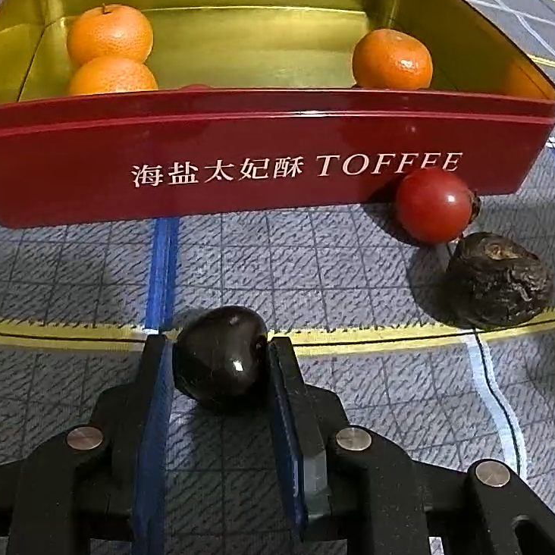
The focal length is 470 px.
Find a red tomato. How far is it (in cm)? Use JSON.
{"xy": [434, 206], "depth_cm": 14.9}
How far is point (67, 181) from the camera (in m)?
0.147
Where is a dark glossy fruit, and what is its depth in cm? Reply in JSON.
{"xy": [222, 369], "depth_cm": 11.0}
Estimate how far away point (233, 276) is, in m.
0.150
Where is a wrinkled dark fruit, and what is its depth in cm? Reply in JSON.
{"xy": [500, 278], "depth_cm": 12.3}
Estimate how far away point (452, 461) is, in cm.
11.0
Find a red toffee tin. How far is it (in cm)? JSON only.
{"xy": [252, 170], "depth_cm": 15.4}
